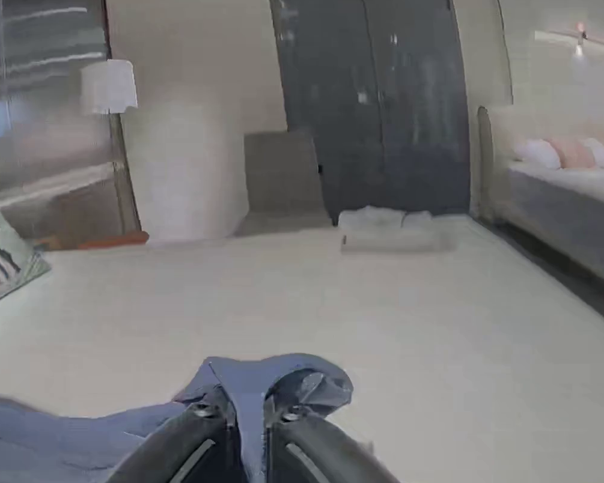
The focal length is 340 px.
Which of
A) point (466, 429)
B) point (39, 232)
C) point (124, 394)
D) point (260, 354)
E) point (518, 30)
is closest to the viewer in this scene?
point (466, 429)

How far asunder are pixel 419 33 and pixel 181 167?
2169 mm

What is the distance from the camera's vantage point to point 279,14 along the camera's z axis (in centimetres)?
222.7

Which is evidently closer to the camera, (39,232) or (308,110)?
(39,232)

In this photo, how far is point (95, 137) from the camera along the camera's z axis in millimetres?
2135

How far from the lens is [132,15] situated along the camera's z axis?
2.180 m

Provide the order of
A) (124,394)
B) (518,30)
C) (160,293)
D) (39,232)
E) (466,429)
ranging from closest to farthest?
(466,429) < (124,394) < (160,293) < (39,232) < (518,30)

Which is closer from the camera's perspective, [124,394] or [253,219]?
[124,394]

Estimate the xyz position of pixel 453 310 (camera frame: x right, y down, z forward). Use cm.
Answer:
(27.6, 12.3, 57.8)

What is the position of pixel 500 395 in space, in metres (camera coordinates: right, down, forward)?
(0.261, 0.195, 0.370)

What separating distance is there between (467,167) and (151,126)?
2585mm

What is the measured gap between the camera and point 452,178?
263.0cm

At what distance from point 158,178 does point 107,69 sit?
106.5cm

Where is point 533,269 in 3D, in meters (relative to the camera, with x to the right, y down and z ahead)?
(0.539, 0.063, 0.680)

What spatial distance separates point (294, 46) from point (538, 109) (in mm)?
1996

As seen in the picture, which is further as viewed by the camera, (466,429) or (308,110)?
(308,110)

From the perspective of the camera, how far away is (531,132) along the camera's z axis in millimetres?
2212

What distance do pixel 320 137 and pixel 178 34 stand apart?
1.397 metres

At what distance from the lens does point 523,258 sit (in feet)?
2.444

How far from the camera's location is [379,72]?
2.373 meters

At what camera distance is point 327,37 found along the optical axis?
2.287 metres

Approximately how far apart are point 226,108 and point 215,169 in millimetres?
483

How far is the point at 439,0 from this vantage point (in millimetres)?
2157
